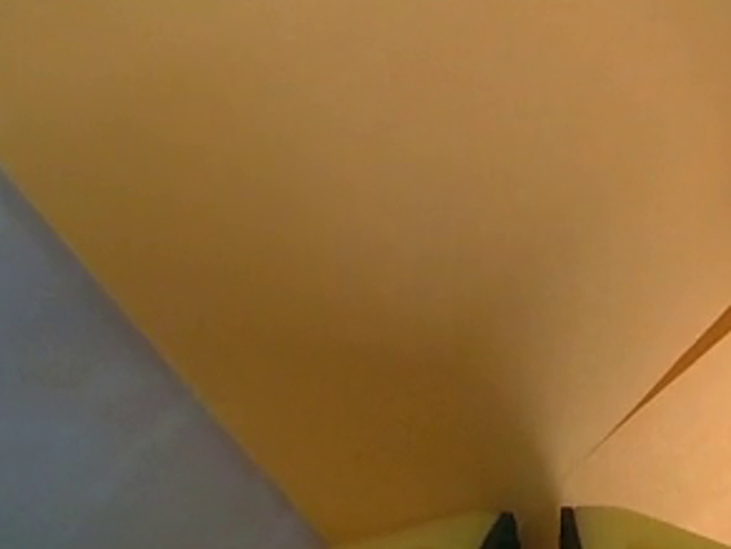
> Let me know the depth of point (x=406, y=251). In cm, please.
roughly 8.4 centimetres
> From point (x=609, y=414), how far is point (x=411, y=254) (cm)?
roughly 2.7 centimetres
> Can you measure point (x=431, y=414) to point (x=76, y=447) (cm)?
roughly 2.9 centimetres
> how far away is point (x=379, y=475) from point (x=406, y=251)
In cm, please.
roughly 2.0 centimetres
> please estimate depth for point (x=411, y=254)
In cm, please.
roughly 8.4 centimetres
